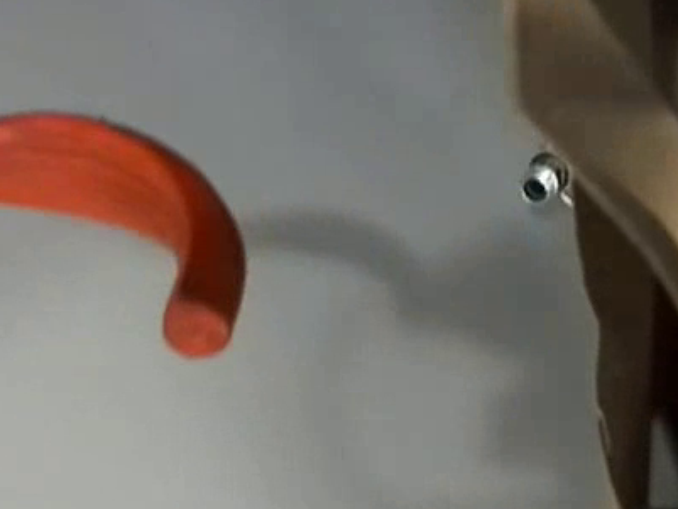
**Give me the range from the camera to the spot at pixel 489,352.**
Around 33.2 in

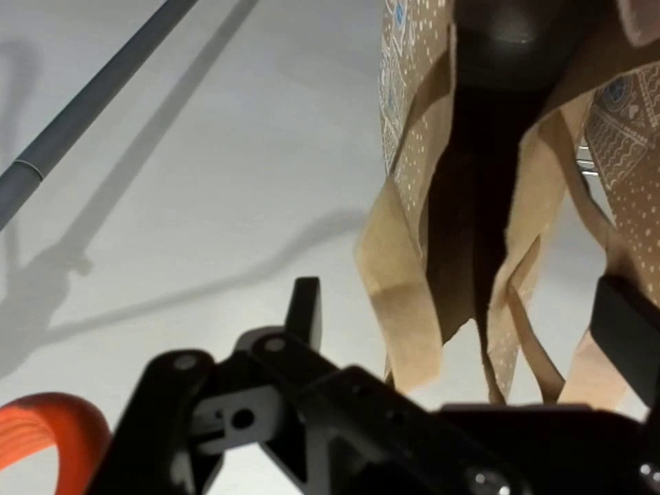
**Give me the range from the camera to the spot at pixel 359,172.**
Around 30.0 in

